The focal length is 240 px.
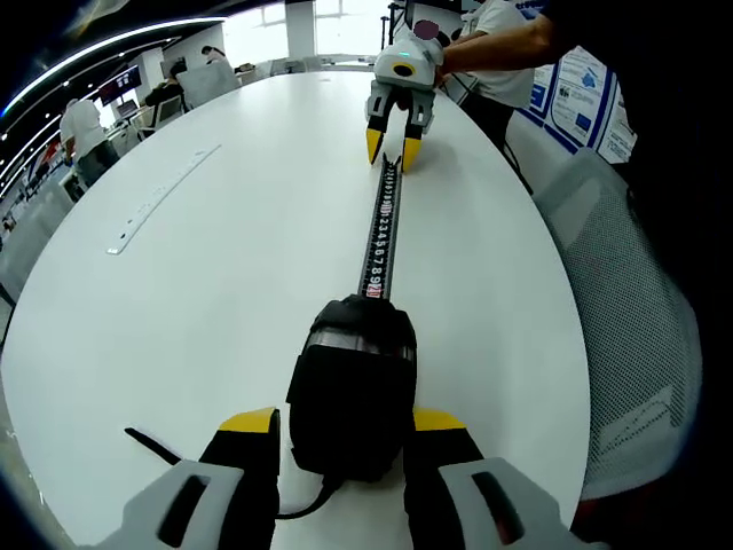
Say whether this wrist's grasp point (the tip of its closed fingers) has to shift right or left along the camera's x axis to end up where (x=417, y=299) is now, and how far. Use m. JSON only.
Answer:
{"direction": "right", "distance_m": 0.047}

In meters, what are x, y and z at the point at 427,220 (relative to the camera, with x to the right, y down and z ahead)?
(0.078, -0.075, 0.242)

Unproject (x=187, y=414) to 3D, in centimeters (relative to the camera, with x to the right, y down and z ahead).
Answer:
(-12.4, 9.1, 13.1)

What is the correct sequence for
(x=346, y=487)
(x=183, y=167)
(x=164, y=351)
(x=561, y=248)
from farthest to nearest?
(x=183, y=167) → (x=561, y=248) → (x=164, y=351) → (x=346, y=487)

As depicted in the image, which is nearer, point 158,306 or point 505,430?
point 505,430

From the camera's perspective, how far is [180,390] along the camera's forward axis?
14.0 cm

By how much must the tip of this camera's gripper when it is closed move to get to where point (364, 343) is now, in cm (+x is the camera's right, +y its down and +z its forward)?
(0.0, -4.1, -3.6)

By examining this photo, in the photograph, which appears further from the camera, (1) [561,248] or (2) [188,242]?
(1) [561,248]

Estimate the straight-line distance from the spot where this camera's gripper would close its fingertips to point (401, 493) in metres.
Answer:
0.075

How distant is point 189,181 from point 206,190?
7.1 centimetres

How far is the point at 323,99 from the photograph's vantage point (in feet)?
1.809

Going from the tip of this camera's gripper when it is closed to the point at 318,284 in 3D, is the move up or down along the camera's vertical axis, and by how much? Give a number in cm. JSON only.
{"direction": "up", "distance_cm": 6.4}

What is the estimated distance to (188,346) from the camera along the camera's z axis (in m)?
0.160

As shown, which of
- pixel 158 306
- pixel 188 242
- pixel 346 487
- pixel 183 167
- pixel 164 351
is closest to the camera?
pixel 346 487

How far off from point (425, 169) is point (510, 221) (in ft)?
0.459

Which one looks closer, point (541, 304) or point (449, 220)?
point (541, 304)

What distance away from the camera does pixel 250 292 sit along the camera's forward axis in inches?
7.43

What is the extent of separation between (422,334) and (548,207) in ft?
1.140

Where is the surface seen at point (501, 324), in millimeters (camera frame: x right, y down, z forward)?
(125, 29, 179)

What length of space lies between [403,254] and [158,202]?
374 mm

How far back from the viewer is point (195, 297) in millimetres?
185

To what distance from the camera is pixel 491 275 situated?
206 mm

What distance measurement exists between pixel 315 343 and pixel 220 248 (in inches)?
7.52

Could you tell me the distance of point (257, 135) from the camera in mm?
380

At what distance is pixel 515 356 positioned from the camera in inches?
6.40

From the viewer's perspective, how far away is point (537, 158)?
1.412 metres

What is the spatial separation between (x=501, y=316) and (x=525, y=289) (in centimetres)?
5.2
